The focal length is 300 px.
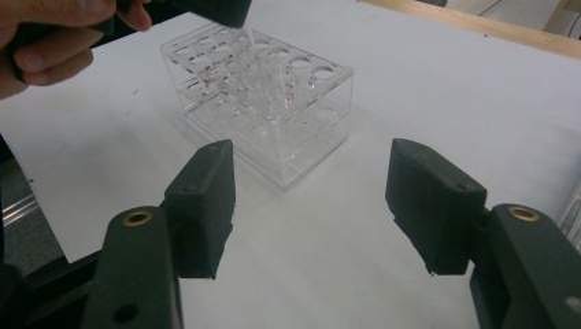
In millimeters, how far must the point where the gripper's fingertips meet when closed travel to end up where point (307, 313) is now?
107

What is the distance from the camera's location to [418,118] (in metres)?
0.286

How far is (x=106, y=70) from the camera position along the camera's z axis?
38.5 centimetres

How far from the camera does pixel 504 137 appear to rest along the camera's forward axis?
0.862ft

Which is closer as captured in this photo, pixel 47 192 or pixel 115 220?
pixel 115 220

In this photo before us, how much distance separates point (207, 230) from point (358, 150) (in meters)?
0.209

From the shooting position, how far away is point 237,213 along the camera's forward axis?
0.230 metres

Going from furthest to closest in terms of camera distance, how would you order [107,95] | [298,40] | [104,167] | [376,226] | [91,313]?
1. [298,40]
2. [107,95]
3. [104,167]
4. [376,226]
5. [91,313]

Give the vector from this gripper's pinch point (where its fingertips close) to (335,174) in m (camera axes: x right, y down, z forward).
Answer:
(0.028, 0.002, 0.136)

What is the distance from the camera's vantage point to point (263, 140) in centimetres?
23.1

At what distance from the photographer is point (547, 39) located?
0.404m

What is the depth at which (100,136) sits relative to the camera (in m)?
0.300

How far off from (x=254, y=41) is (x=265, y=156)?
10.6 centimetres

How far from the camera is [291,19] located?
0.447 m

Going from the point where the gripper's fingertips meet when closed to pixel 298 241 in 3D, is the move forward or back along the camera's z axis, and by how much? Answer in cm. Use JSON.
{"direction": "forward", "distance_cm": 9.8}

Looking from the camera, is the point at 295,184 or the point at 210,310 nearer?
the point at 210,310

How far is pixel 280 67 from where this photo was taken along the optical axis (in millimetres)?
235

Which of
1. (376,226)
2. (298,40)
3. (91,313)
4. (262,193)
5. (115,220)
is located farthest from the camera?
(298,40)

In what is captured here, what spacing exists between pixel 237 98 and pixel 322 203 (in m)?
0.101

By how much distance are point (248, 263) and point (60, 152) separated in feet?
0.747

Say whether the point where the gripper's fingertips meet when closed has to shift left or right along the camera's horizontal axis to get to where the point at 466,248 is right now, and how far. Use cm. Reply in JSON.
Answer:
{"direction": "right", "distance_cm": 3.7}

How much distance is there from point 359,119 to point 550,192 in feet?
0.521

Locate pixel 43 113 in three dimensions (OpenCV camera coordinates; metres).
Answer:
(-0.278, -0.058, 0.333)

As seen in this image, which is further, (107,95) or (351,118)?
(107,95)

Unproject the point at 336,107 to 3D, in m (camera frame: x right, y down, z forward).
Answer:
(0.039, -0.048, 0.253)

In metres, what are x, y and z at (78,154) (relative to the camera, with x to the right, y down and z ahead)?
(-0.203, -0.010, 0.285)

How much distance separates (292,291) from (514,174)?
0.197m
